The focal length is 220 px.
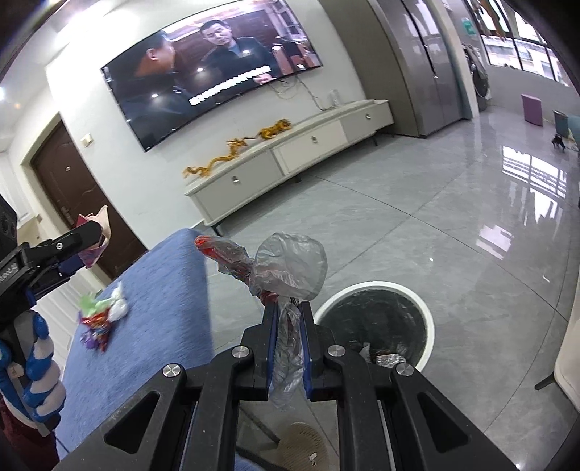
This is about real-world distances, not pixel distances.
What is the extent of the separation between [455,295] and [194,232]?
825 mm

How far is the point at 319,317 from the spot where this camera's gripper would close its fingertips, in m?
0.340

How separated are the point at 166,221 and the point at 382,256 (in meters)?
1.559

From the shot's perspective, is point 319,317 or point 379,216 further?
point 379,216

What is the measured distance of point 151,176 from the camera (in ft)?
4.510

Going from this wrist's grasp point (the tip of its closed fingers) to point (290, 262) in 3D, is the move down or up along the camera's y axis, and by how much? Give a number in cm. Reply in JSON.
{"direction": "up", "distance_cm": 2.9}

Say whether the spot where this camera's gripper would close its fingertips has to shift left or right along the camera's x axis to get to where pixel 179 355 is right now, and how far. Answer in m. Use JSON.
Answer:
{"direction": "left", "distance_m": 0.140}

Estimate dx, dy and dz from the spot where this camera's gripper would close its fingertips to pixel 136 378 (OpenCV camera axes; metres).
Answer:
(-0.220, 0.150, 0.103)

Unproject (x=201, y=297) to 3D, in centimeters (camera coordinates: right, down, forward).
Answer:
(-15.1, 8.1, 36.9)

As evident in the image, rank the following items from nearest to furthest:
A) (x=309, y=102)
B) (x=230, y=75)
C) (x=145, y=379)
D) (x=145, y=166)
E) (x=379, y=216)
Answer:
(x=145, y=379), (x=379, y=216), (x=230, y=75), (x=145, y=166), (x=309, y=102)

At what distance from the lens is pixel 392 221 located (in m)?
0.953

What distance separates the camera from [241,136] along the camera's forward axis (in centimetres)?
150.6

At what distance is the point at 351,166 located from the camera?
1564 mm

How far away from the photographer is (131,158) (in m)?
1.240

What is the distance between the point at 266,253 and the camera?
0.151 metres

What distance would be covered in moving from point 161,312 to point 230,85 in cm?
157.9

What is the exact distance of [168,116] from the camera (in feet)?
3.833

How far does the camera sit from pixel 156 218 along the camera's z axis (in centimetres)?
154.2

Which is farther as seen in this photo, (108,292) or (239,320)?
(239,320)

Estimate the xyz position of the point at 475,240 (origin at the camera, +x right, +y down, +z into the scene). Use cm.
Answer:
(76.0, -4.6, 65.9)

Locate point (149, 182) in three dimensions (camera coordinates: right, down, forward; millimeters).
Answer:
(-1026, -522, 1387)

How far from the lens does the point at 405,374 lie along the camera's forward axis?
0.061m

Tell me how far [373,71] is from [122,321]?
2292 mm

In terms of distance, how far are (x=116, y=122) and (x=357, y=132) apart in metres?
1.876

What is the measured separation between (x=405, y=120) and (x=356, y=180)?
897mm

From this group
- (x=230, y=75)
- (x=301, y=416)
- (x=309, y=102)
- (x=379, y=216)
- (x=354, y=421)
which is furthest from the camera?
(x=309, y=102)

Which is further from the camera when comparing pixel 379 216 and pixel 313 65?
pixel 313 65
